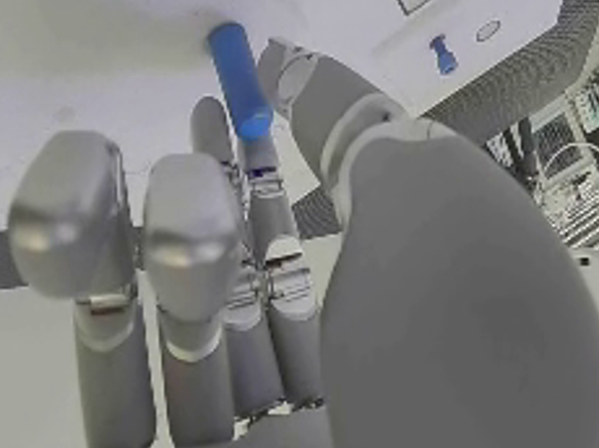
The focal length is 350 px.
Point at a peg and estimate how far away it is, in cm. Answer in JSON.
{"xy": [238, 82], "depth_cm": 12.7}
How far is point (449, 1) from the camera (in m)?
0.196
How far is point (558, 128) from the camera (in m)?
2.301
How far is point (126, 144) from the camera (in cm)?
17.6
